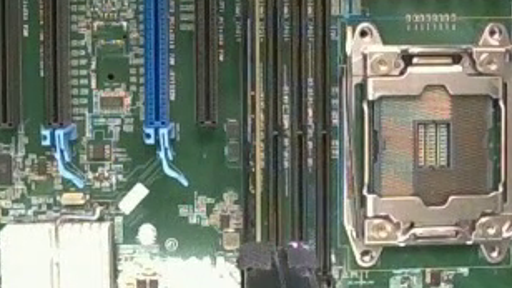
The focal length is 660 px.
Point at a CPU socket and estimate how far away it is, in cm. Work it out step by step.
Pixel: (429, 114)
Edge pixels: (429, 47), (433, 243)
Span in the image = √((433 − 429)² + (243 − 47)²) = 196 px
Actual span ≈ 8.3 cm
Depth = focal length × actual span / span in the image = 660 × 8.3 / 196 = 27.9 cm
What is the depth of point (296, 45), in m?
0.275
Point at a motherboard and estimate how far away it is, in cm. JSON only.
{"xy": [260, 12], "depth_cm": 27.3}
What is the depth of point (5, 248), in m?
0.263
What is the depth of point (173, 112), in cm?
27.5
